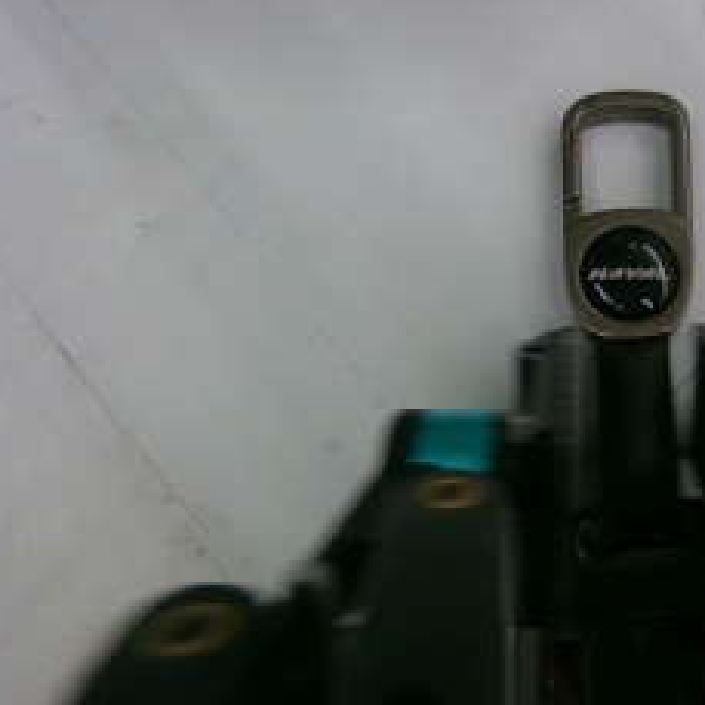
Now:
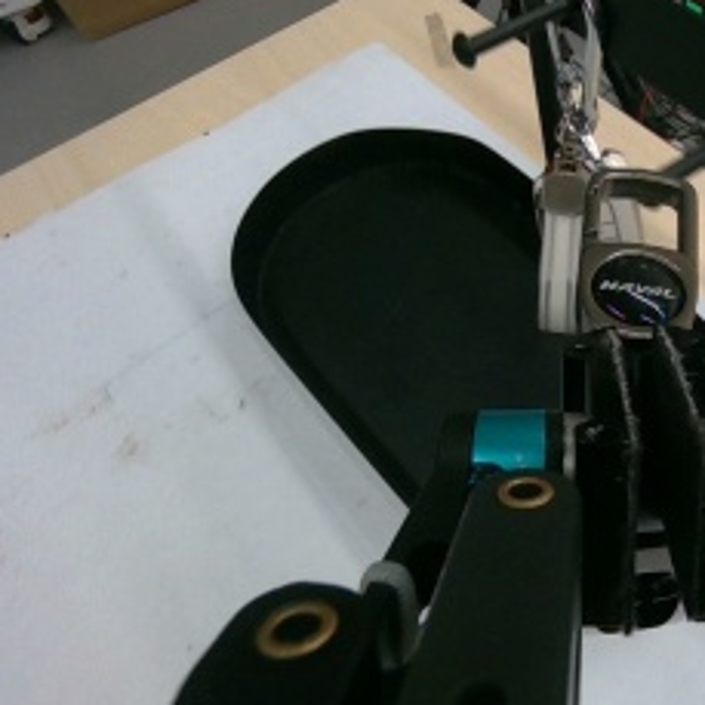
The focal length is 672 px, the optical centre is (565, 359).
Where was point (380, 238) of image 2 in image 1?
out of view
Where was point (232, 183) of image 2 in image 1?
out of view
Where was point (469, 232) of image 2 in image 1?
out of view
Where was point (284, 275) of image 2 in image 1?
out of view
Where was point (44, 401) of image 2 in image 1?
out of view
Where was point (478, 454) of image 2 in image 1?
on the gripper
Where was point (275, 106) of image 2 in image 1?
out of view
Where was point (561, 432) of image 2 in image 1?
on the gripper
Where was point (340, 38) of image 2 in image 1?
out of view
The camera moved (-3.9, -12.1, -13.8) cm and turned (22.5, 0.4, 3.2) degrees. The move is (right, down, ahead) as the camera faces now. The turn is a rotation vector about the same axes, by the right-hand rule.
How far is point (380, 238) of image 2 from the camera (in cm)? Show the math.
Same point in image 1: out of view, so can't triangulate
Depth ≈ 37.4 cm
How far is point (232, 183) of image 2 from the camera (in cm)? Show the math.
Same point in image 1: out of view, so can't triangulate
Depth ≈ 40.4 cm
